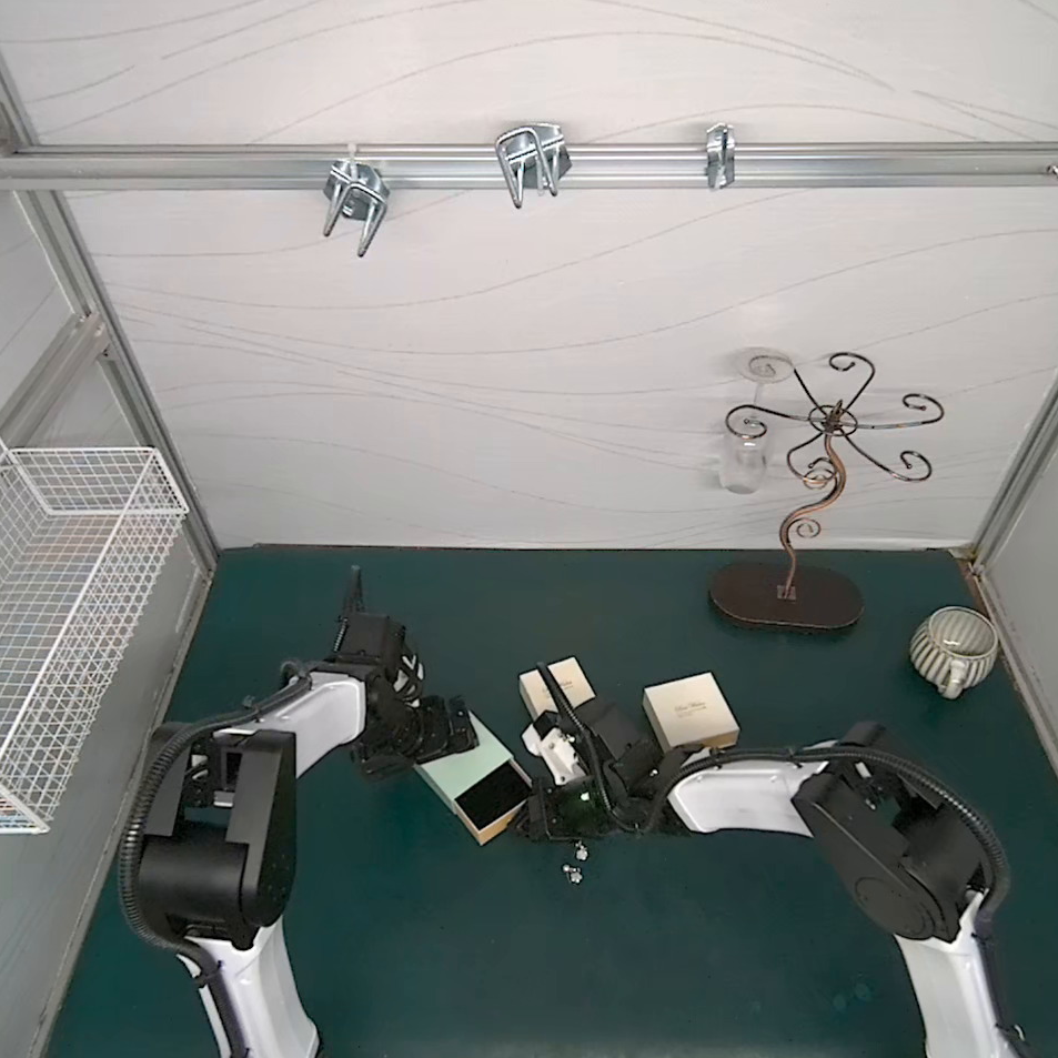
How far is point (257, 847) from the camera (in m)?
0.513
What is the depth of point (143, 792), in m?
0.451
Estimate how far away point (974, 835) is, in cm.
56.2
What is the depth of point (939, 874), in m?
0.541
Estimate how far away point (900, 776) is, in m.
0.573
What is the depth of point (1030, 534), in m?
1.176
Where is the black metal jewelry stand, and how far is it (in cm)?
(823, 598), 117.3 cm
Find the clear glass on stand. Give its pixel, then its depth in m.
(744, 445), 1.054 m
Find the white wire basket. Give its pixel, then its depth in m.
(49, 570), 0.772 m
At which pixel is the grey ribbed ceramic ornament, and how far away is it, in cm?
(957, 645), 110.9 cm
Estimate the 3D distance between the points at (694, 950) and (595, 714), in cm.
29.9
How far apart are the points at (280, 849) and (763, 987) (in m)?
0.549
